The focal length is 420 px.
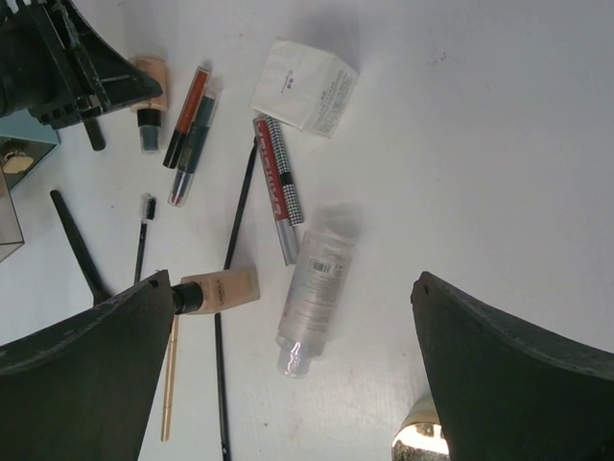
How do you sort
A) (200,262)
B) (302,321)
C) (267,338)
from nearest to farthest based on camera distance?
(302,321) → (267,338) → (200,262)

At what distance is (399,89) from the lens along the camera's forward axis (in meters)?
0.31

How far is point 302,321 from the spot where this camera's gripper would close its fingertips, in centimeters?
17.2

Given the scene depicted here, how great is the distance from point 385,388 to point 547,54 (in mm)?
260

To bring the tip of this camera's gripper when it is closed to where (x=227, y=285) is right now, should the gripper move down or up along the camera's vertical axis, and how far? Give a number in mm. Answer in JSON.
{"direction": "down", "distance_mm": 29}

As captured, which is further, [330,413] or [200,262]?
[200,262]

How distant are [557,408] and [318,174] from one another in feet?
0.94

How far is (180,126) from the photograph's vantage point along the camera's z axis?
0.40 metres

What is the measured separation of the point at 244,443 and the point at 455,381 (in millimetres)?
340

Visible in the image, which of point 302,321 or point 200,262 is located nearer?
point 302,321

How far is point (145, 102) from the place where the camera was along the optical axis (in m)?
0.40

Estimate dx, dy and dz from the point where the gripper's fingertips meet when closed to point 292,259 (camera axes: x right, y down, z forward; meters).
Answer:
(-0.008, 0.008, 0.200)

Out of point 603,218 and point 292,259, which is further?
point 292,259

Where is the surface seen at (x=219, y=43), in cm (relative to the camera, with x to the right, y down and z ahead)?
(-8.4, -17.7, 38.9)

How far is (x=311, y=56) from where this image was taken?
0.29 metres

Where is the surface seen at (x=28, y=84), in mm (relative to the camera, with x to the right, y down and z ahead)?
(-210, -110, 304)

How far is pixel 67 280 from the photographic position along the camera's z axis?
1.699 feet

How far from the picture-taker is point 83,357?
84mm

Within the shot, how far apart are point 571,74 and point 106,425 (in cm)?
30.3

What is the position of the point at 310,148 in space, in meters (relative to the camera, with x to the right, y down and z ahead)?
(0.002, -0.069, 0.348)

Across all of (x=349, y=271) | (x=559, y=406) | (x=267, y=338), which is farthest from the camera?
(x=267, y=338)

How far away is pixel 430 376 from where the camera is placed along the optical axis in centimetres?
13.2

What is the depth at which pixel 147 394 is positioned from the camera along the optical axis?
12.1cm

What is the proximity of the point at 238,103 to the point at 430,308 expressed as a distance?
1.002ft

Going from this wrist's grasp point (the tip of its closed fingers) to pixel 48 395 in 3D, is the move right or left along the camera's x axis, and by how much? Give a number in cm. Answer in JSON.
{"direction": "left", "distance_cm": 4.1}

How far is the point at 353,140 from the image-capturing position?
329 mm

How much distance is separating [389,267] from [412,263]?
0.059 ft
